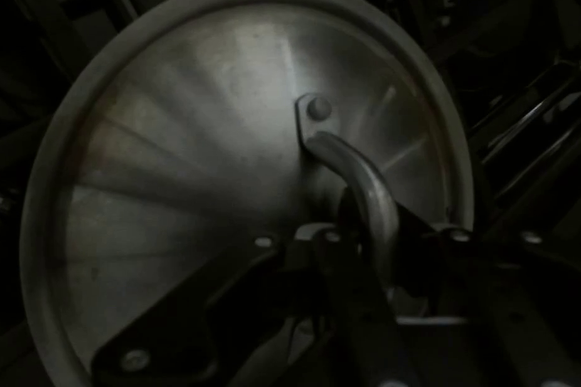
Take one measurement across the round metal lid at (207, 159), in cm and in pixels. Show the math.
Actual span ≈ 16.9 cm
Opposite edges: (22, 237), (433, 66)
Apparent span = √((433 − 22)² + (237 − 66)²) = 445 px
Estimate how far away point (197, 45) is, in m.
0.153
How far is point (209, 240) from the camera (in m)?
0.160
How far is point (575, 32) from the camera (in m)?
0.291
